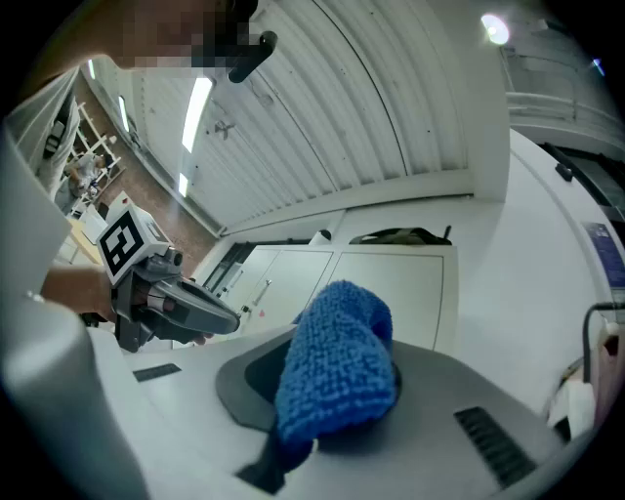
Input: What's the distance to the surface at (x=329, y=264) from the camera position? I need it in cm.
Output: 43 cm
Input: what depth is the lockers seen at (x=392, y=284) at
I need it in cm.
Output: 29 cm
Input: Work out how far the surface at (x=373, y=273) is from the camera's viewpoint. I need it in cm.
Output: 33 cm
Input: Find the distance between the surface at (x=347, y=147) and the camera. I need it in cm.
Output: 115 cm
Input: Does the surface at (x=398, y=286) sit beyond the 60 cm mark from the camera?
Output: no
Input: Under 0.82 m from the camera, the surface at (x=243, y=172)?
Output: no
